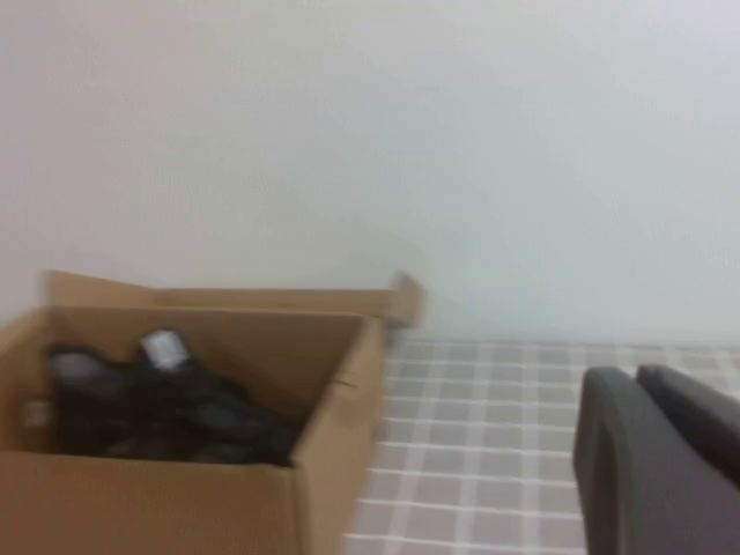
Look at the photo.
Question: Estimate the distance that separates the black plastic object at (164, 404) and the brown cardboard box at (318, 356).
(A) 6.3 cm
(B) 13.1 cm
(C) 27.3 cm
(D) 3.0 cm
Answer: B

